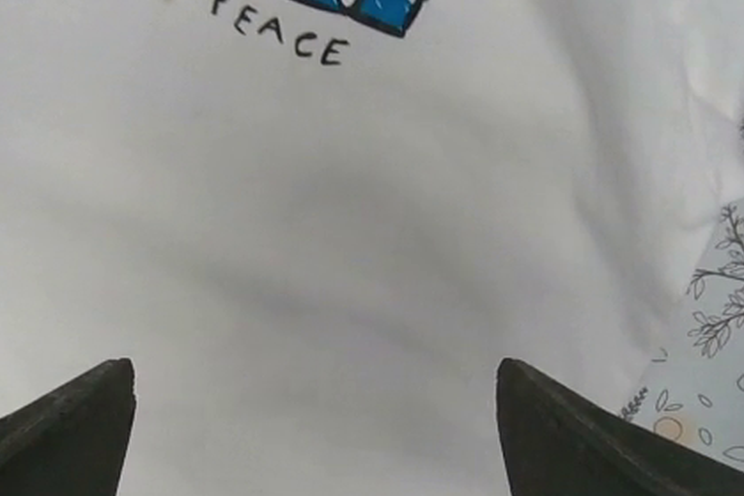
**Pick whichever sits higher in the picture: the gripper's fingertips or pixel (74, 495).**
the gripper's fingertips

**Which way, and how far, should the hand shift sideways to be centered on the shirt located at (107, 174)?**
left 7.4 centimetres

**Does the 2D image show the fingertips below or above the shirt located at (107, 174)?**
below

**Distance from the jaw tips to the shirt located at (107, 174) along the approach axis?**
10.6 centimetres

